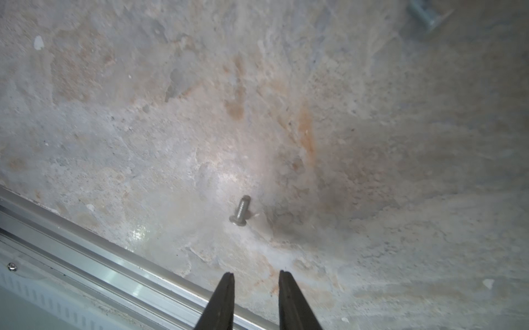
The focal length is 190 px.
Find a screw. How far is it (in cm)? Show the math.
Location: (237, 219)
Edge pixels: (237, 225), (241, 197)
Span in pixels = √((241 - 237)² + (225 - 197)²) = 28 px
True span ≈ 2.0 cm
Distance = focal length · true span / span in pixels = 190 · 2.0 / 28 = 13.6 cm
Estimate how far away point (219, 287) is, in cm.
8.0
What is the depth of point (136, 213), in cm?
15.0
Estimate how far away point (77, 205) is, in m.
0.164
